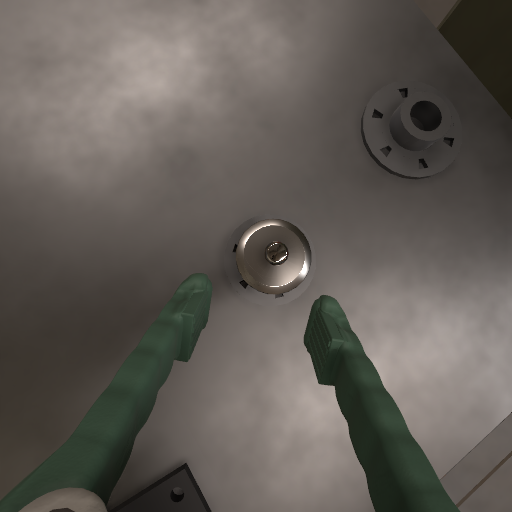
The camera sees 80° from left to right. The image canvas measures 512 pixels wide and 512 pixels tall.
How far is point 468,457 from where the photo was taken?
45.39 inches

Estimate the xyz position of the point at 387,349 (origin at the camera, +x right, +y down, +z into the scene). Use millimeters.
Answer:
(129, 92, 301)

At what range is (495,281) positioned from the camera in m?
0.318

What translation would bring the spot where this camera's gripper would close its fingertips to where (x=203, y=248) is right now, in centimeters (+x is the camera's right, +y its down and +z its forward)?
(-5.3, -3.9, 12.7)

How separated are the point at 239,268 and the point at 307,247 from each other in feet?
0.208

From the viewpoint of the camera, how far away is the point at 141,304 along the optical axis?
11.41 inches

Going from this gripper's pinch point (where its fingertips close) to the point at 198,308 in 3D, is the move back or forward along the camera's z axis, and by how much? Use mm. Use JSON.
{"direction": "back", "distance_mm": 31}

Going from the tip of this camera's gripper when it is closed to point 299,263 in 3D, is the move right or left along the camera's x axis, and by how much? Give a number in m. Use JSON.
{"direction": "right", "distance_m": 0.036}

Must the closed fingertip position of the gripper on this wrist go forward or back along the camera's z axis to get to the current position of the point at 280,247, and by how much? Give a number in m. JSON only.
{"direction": "forward", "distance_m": 0.077}

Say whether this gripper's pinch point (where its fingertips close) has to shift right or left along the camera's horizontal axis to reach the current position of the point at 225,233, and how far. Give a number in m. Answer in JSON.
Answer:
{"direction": "left", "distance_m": 0.032}

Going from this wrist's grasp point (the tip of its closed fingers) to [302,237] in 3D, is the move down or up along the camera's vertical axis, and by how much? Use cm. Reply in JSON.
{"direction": "up", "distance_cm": 4.8}

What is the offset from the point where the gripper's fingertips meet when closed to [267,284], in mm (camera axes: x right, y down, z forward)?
(8, -7, 91)

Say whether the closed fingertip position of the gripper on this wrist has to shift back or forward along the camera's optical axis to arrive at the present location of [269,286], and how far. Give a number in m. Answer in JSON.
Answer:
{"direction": "forward", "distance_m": 0.092}

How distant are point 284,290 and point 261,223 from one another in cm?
6.3

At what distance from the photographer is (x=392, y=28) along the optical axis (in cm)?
34.7

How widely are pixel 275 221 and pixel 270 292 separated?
0.208ft

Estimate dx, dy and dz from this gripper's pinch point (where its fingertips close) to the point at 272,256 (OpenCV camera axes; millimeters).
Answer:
(12, -31, 75)

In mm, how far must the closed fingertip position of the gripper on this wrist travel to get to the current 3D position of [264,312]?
125

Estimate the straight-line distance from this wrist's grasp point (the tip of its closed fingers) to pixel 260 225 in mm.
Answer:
115

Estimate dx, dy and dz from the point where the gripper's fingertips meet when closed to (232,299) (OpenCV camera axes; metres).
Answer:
(-0.025, 0.010, 0.122)
